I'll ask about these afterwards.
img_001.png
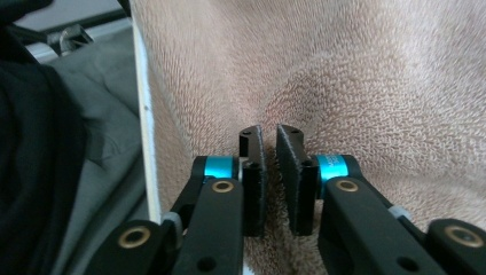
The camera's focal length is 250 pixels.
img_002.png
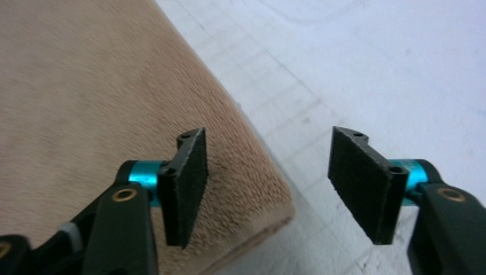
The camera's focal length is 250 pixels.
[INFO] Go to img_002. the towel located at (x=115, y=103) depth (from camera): 16.6 centimeters.
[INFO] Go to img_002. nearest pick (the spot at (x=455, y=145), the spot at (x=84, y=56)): The spot at (x=455, y=145).
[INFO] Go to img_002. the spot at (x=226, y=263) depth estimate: 9.7 centimeters.
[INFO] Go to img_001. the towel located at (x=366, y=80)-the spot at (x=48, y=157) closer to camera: The towel located at (x=366, y=80).
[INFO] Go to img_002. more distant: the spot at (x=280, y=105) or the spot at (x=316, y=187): The spot at (x=280, y=105).
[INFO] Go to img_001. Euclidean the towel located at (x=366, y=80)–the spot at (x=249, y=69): 7.3 centimeters.
